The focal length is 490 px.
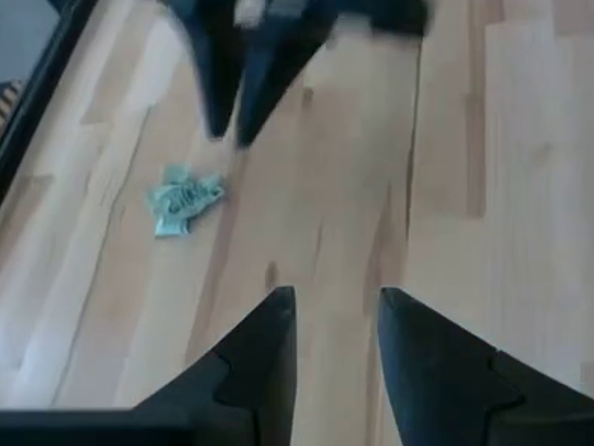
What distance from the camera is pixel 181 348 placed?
0.310 metres

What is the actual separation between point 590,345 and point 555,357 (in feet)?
0.057

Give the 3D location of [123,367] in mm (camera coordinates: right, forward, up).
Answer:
(-113, 317, -94)

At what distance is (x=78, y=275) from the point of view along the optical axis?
1.197 feet

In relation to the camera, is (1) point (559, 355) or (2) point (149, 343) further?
(2) point (149, 343)

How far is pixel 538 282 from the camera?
0.259 metres

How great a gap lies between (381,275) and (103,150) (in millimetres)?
268

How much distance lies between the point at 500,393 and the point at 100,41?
533mm

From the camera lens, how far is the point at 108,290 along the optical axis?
34.9cm

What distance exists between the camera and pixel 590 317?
244 millimetres

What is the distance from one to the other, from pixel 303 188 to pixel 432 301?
0.115 m

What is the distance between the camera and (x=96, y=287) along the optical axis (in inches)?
13.95

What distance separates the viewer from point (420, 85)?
34.3cm

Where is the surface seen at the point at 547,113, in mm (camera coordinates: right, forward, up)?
(155, 303, 68)

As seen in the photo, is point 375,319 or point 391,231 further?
point 391,231

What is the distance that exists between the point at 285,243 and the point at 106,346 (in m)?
0.139

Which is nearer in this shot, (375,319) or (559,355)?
(559,355)

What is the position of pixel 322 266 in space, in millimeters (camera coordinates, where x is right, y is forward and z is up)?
(15, 304, -27)

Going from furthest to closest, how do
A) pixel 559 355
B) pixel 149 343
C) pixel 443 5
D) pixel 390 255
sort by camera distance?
pixel 443 5 → pixel 149 343 → pixel 390 255 → pixel 559 355

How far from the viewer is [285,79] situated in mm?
272

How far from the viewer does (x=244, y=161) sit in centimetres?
36.3

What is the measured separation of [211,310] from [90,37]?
1.164 feet

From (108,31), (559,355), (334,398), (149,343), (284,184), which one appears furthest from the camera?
(108,31)
